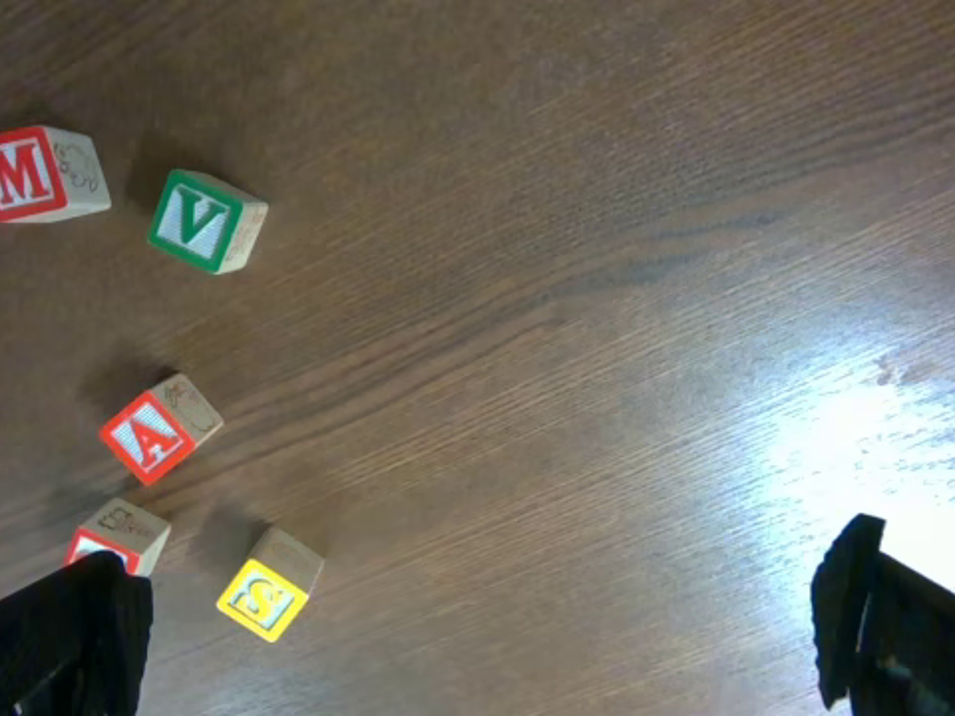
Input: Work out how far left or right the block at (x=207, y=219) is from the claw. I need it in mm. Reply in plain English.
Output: That's 90 mm left.
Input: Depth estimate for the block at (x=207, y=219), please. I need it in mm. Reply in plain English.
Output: The depth is 239 mm.
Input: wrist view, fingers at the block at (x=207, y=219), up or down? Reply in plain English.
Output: Up, toward the block at (x=207, y=219).
